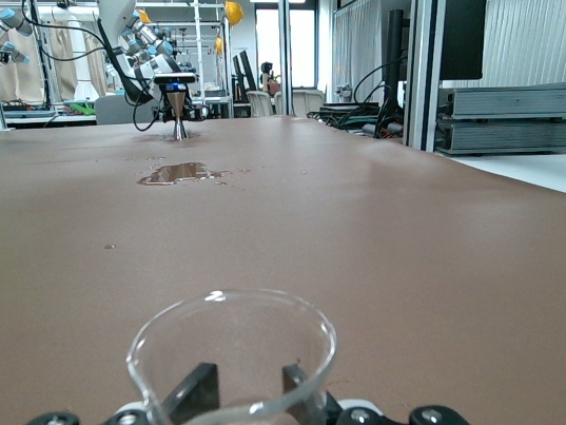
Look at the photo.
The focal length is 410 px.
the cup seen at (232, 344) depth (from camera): 17.4 centimeters
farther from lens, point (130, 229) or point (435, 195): Point (435, 195)
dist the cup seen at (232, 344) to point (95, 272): 15.5 centimeters
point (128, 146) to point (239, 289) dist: 81.6 centimeters
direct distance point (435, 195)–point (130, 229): 32.1 centimeters
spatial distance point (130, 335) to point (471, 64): 104.1 centimeters
